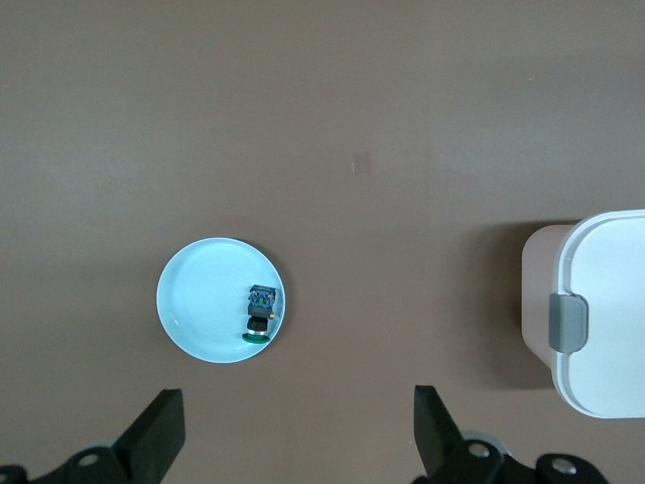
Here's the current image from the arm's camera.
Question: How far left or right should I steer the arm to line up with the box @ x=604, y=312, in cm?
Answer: right by 31.8

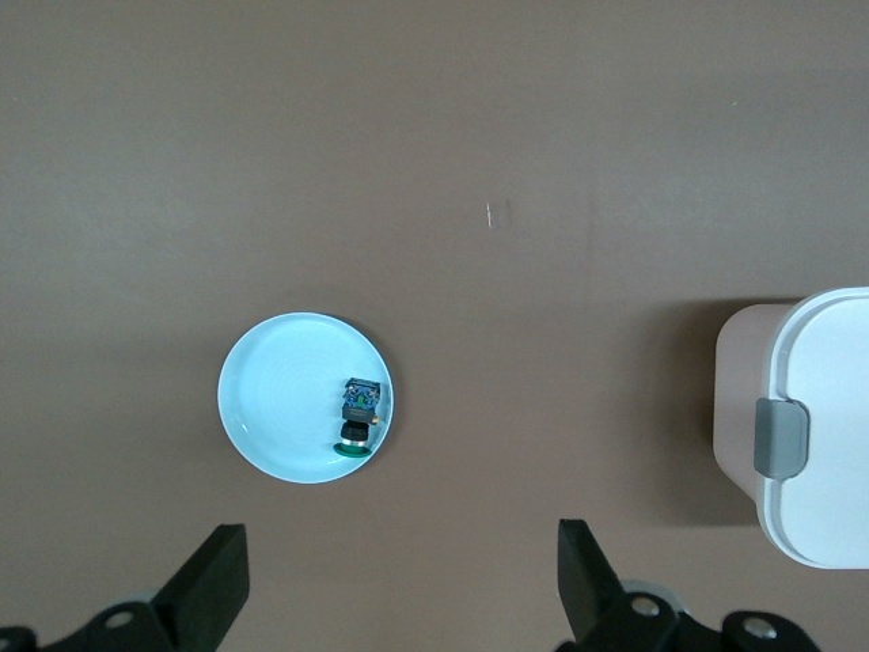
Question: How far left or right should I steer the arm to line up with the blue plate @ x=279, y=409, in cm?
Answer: left by 16.3

